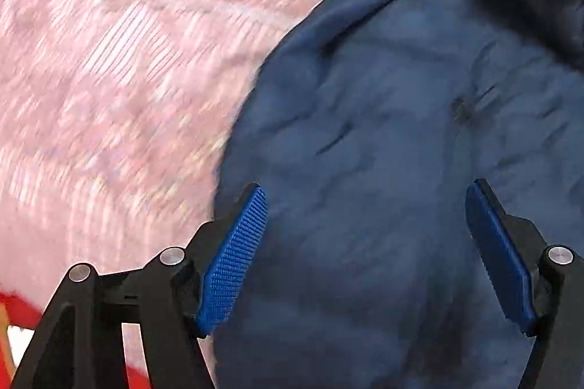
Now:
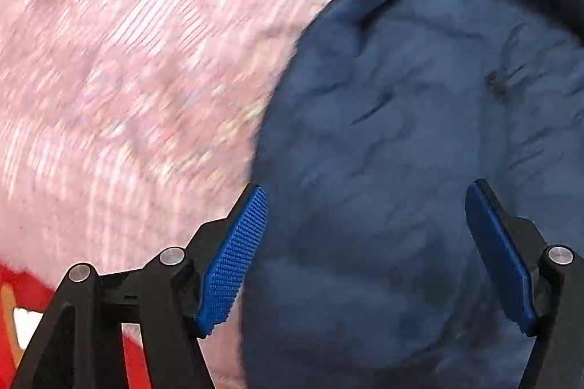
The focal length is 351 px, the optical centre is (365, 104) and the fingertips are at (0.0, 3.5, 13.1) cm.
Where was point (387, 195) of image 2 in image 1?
[349, 227]
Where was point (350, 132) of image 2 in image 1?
[313, 163]
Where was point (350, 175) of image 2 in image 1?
[314, 207]
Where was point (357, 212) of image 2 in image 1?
[320, 244]
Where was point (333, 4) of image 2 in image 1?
[296, 30]
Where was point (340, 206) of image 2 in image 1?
[304, 238]
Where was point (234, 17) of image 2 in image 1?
[201, 44]
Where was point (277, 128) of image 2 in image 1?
[239, 161]
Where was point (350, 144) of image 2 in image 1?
[314, 175]
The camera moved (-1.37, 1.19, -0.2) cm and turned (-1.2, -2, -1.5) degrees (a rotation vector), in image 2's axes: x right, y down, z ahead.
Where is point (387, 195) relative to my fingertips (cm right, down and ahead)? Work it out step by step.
Match in image 1: (349, 227)
Lens distortion: small
Corrected for the turn = (349, 227) rotated by (1.2, 2, 1.5) degrees = (358, 218)
Disparity in x = 358 − 387 = -29 px
Pixels from centre = 358 − 365 = -7 px
Depth = (focal length × move right − pixels from centre × move ahead) / disparity = (351 × (-1.37) − (-7) × (-0.2)) / (-29) = (-480.87 − 1.4) / (-29) = -482.27 / (-29) = 16.6 cm
Right of the camera = (x − centre x) × depth / focal length = (387 − 365) × 16.6 / 351 = 1.0 cm
Down from the camera = (y − centre y) × depth / focal length = (195 − 104) × 16.6 / 351 = 4.3 cm
From the fingertips = (right, down, depth) − fingertips = (1.0, 4.3, 16.6) − (0.0, 3.5, 13.1) = (1.0, 0.8, 3.5) cm
If I closed now, would that point be between the fingertips? no
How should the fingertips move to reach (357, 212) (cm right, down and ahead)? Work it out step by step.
Match in image 1: (320, 244)
Lens distortion: too large to triangulate
Estimated depth ≈ 15.1 cm
Right of the camera ≈ -0.4 cm
Down from the camera ≈ 4.8 cm
From the fingertips = (right, down, depth) − fingertips = (-0.4, 4.8, 15.1) − (0.0, 3.5, 13.1) = (-0.4, 1.3, 2.0) cm
If I closed now, would that point be between the fingertips? no
